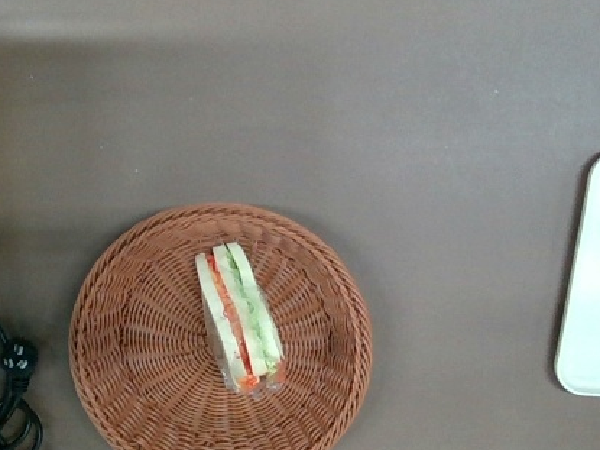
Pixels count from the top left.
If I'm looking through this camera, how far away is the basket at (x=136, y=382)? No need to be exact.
58 centimeters.
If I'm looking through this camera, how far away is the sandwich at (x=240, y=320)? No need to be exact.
49 centimeters.
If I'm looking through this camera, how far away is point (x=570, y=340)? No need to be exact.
60 centimeters.
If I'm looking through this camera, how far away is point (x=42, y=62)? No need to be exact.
55 centimeters.
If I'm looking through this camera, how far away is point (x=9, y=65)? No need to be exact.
55 centimeters.
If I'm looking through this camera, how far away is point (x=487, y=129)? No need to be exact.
57 centimeters.
